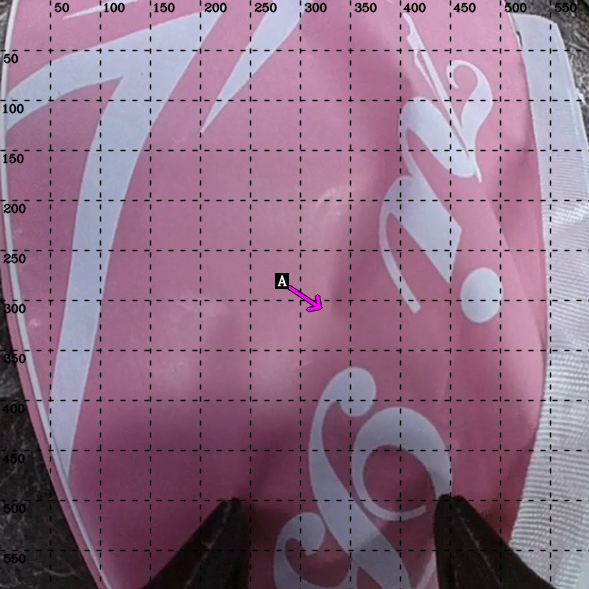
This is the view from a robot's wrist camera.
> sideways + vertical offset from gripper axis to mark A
0.2 inches left and 1.7 inches up
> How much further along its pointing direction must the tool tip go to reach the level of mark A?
~1.2 inches
